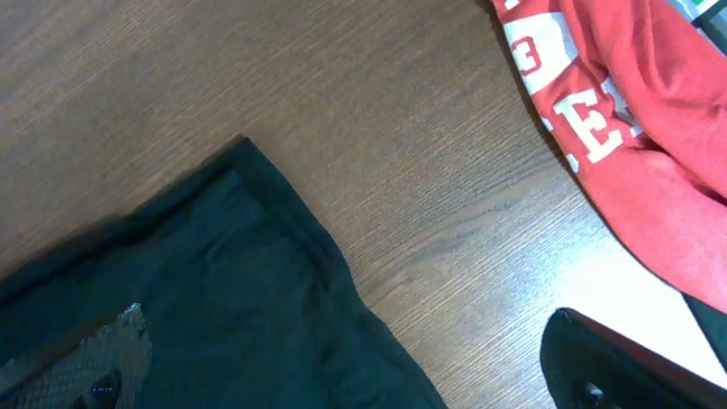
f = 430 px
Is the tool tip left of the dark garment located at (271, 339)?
No.
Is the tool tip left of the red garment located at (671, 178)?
Yes.
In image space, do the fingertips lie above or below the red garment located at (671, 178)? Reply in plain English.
The fingertips appear below the red garment located at (671, 178) in the shot.
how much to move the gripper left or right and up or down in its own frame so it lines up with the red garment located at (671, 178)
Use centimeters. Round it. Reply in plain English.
It's 23 centimeters right and 6 centimeters down.
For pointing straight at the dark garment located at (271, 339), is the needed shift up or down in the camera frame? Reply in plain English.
Down, in the image.
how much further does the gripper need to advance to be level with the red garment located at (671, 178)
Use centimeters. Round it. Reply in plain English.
Around 20 centimeters to go.
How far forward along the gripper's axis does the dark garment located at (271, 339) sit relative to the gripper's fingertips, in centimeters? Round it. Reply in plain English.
Something like 16 centimeters.
